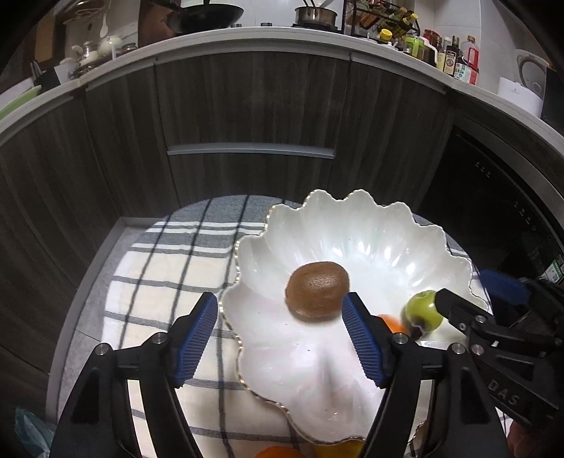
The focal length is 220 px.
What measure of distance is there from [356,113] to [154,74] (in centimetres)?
64.6

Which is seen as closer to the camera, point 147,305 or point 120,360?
point 120,360

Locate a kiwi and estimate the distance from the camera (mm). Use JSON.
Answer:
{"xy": [317, 290], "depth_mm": 189}

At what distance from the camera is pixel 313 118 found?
583 mm

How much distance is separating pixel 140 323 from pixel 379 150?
2.550 feet

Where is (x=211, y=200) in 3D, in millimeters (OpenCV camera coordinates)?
(-116, -67, 354)

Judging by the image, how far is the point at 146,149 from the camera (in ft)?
2.084

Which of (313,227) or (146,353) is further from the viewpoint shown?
(313,227)

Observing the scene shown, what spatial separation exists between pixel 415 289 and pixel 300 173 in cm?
57.8

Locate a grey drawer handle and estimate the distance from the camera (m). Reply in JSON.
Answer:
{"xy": [250, 149], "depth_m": 0.659}

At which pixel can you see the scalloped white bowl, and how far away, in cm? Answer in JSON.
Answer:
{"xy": [352, 215], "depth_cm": 27.2}

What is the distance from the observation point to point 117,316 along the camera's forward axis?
19.5 centimetres

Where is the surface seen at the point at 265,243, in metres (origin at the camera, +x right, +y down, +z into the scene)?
(-0.014, 0.004, 0.225)

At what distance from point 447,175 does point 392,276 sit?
589mm

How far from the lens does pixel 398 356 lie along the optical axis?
0.063 metres

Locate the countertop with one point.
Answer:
[254, 35]

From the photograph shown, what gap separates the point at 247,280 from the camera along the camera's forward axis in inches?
7.74

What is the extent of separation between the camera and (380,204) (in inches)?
31.52

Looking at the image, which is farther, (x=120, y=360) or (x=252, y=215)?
(x=252, y=215)

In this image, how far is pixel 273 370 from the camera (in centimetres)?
15.6

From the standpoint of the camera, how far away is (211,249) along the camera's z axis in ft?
0.921
